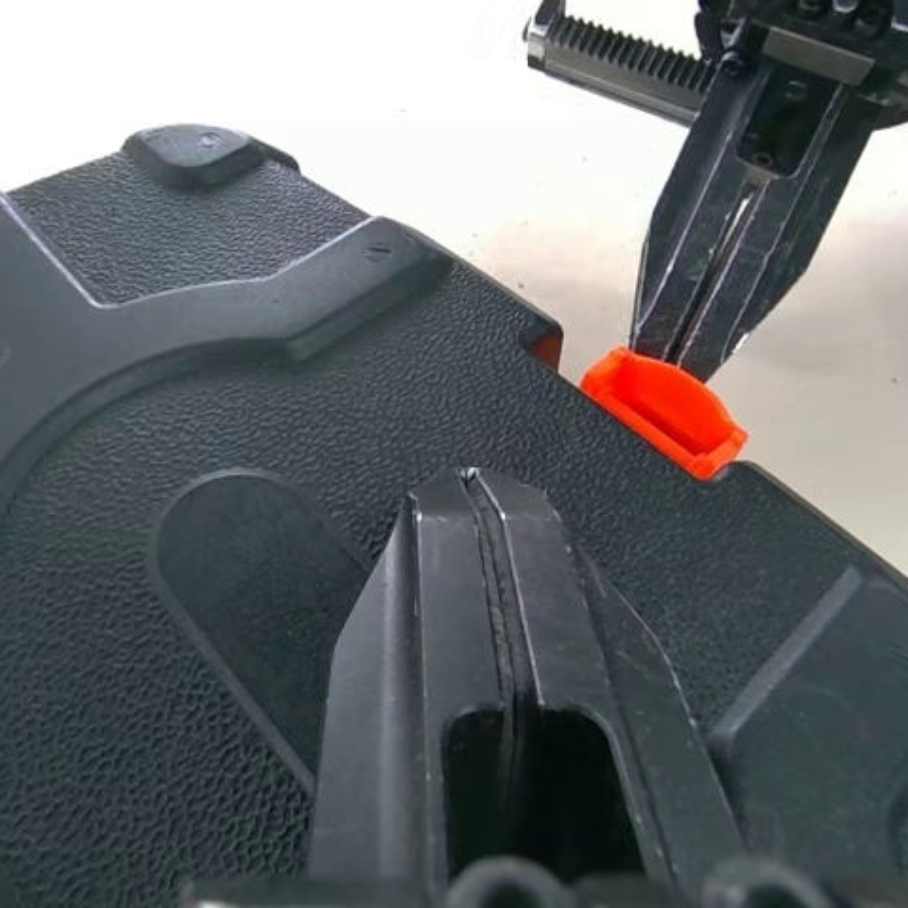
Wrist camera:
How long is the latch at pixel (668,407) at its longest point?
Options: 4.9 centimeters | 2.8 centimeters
2.8 centimeters
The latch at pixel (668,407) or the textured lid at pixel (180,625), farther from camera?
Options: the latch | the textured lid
the latch
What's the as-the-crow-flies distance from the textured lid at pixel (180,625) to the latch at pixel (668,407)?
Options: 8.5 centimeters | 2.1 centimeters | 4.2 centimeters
8.5 centimeters
